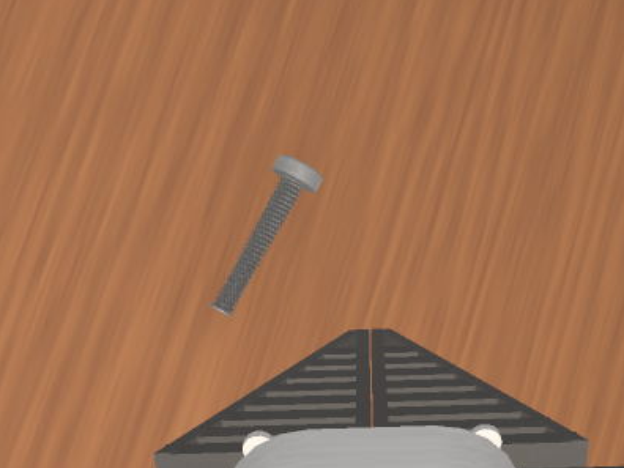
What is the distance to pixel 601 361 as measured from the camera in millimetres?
365

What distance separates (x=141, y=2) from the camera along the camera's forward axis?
31.6 centimetres

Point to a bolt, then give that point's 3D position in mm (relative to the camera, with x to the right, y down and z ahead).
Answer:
(267, 227), at (-17, -2, 317)

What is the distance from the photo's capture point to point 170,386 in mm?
322

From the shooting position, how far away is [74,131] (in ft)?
1.023

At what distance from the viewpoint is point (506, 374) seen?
1.162 ft

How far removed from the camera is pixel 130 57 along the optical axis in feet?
1.036

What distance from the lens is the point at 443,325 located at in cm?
34.7

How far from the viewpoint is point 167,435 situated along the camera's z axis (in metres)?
0.322
